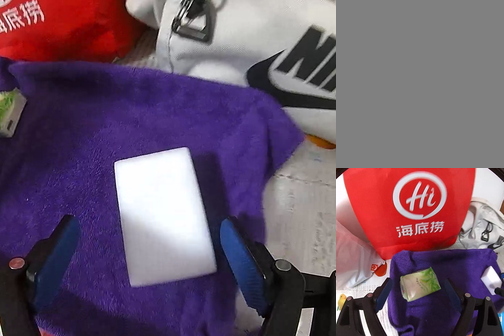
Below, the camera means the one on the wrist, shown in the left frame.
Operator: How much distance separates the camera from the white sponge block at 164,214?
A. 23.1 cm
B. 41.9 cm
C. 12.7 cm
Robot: C
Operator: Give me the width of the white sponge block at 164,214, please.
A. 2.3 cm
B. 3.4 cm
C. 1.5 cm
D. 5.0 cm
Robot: D
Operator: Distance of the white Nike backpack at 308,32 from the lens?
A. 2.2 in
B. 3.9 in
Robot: B
